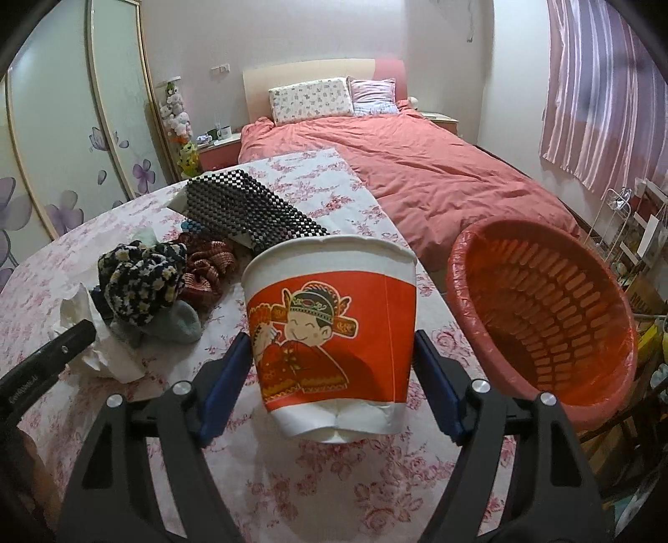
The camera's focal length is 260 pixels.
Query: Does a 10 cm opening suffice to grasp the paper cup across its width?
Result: yes
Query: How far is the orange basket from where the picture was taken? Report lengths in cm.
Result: roughly 30.7 cm
